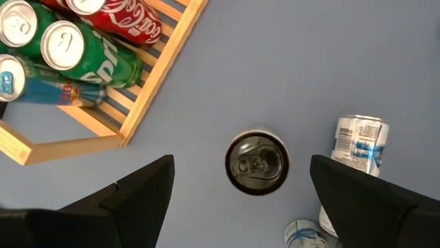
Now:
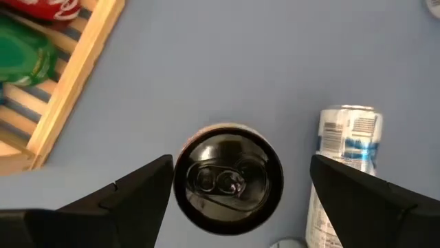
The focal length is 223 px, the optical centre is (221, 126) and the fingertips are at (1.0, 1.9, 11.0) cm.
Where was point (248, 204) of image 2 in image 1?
[270, 177]
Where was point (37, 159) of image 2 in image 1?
[125, 140]
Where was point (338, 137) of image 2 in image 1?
[348, 140]
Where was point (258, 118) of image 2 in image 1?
[288, 121]
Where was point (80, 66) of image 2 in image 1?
[158, 76]
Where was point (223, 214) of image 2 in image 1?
[254, 184]
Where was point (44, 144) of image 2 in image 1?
[130, 130]
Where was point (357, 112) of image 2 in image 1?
[366, 121]
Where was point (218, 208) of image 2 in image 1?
[251, 180]
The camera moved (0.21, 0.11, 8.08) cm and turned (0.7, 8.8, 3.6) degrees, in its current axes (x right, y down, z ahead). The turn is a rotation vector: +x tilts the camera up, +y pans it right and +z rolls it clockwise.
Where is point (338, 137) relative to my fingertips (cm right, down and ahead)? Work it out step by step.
In image 1: (348, 140)
Lens distortion: small
Without the rotation = (348, 140) rotated by (-0.7, -8.8, -3.6) degrees = (307, 135)
Disparity in x = 307 − 338 = -31 px
Pixels from centre = 307 − 221 = 86 px
Depth = (focal length × move right − pixels from centre × move ahead) ÷ disparity = (223 × 0.21 − 86 × 8.08) ÷ (-31) = (46.83 − 694.88) ÷ (-31) = -648.05 ÷ (-31) = 20.9 cm
Right of the camera = (x − centre x) × depth ÷ focal length = (338 − 221) × 20.9 ÷ 223 = 11.0 cm
Down from the camera = (y − centre y) × depth ÷ focal length = (137 − 126) × 20.9 ÷ 223 = 1.0 cm
Offset = (right, down, depth) − fingertips = (11.0, 1.0, 20.9) − (1.0, 1.9, 11.0) = (10.0, -0.9, 9.9) cm
Between the fingers? no
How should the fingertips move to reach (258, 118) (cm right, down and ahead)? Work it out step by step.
In image 1: (288, 121)
Lens distortion: small
Without the rotation = (288, 121) rotated by (-0.7, -8.8, -3.6) degrees = (252, 121)
Disparity in x = 252 − 258 = -6 px, too small to triangulate
Depth ≈ 26.1 cm
Right of the camera = (x − centre x) × depth ÷ focal length = (258 − 221) × 26.1 ÷ 223 = 4.3 cm
Down from the camera = (y − centre y) × depth ÷ focal length = (118 − 126) × 26.1 ÷ 223 = -0.9 cm
Offset = (right, down, depth) − fingertips = (4.3, -0.9, 26.1) − (1.0, 1.9, 11.0) = (3.3, -2.8, 15.1) cm
Between the fingers? no
